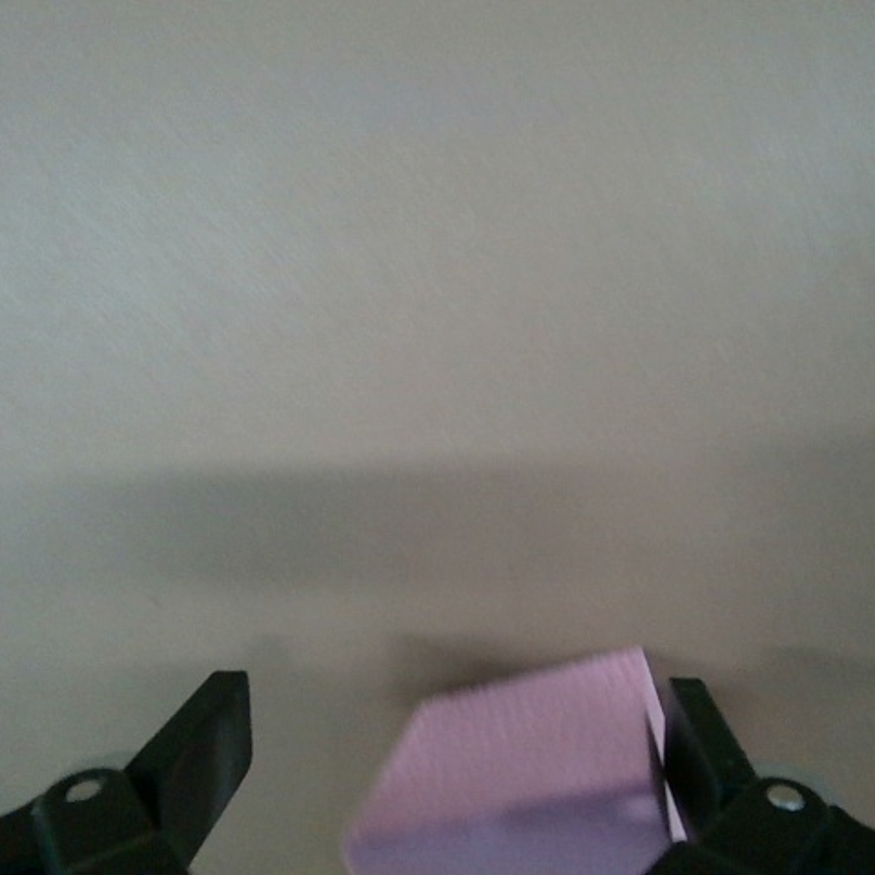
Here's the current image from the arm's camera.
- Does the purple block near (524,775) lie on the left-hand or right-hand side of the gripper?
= right
